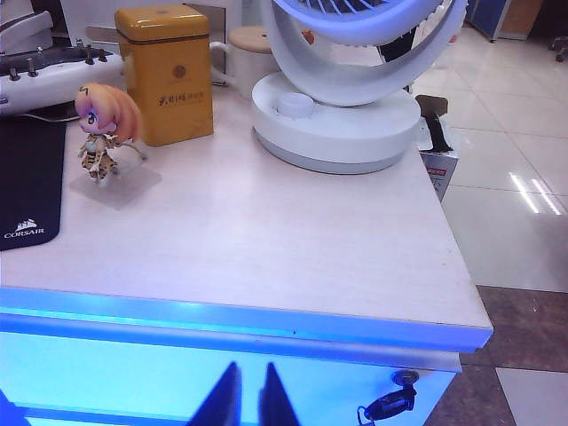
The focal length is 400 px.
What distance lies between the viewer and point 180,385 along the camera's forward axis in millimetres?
373

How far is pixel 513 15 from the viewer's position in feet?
12.508

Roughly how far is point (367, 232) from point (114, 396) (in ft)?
0.938

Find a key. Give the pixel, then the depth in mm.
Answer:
(401, 382), 347 mm

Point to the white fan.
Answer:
[346,98]

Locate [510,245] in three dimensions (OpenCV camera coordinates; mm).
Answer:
(854, 130, 1565)

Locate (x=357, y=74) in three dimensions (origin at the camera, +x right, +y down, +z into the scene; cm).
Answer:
(7.8, -15.7, 46.3)

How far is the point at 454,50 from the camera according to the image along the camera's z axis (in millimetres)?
3601

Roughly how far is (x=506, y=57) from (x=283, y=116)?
385.7 cm

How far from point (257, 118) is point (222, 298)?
9.23 inches

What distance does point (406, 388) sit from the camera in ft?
1.128

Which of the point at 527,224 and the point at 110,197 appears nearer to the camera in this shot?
the point at 110,197

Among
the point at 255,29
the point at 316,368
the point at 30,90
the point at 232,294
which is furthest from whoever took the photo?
the point at 255,29

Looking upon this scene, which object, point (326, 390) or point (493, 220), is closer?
point (326, 390)

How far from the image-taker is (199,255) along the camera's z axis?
33.5 centimetres

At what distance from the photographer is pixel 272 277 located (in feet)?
1.060

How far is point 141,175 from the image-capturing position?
1.367 feet

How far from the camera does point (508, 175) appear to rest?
1983mm

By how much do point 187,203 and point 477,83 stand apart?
311.0 centimetres
